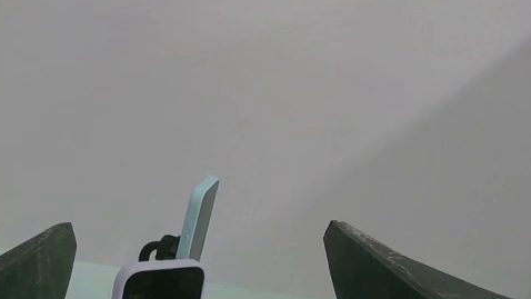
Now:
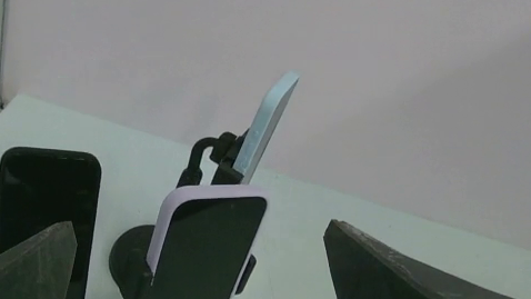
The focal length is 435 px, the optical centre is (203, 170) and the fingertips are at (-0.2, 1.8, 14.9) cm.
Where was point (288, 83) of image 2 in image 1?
[210, 182]
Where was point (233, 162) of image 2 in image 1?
[175, 256]
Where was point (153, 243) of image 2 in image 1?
out of view
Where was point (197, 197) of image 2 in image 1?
[145, 269]
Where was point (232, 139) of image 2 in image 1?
[172, 239]
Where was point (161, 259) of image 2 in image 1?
out of view
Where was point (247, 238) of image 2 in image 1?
out of view
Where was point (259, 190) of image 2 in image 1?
[196, 262]
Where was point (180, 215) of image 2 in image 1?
[132, 286]
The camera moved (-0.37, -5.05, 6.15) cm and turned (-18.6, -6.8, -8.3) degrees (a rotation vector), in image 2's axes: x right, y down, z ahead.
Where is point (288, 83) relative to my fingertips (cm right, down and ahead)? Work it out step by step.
Match in image 1: (210, 182)
Lens distortion: small
Without the rotation = (210, 182) rotated by (18.6, 6.8, 8.3) degrees = (273, 42)
Shift in y = 42 - 83 = -41 px
Pixels from centre = 42 - 170 = -128 px
Depth = (focal length * move down - pixels from centre * move ahead) / shift = (435 * (-5.05) - (-128) * 6.15) / (-41) = (-2196.75 - (-787.2)) / (-41) = -1409.55 / (-41) = 34.4 cm
Right of the camera = (x - centre x) * depth / focal length = (288 - 203) * 34.4 / 435 = 6.7 cm
Down from the camera = (y - centre y) * depth / focal length = (83 - 170) * 34.4 / 435 = -6.9 cm
From the fingertips = (right, down, depth) - fingertips = (6.7, -6.9, 34.4) - (-0.2, 1.8, 14.9) = (6.9, -8.7, 19.5) cm
Between the fingers? no
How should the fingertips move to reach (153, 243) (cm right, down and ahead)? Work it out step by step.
Match in image 1: out of view, so can't triangulate
Depth by eye: about 25.8 cm
Right of the camera = (x - centre x) * depth / focal length = (153 - 203) * 25.8 / 435 = -3.0 cm
Down from the camera = (y - centre y) * depth / focal length = (243 - 170) * 25.8 / 435 = 4.3 cm
From the fingertips = (right, down, depth) - fingertips = (-3.0, 4.3, 25.8) - (-0.2, 1.8, 14.9) = (-2.8, 2.5, 10.9) cm
Between the fingers? no
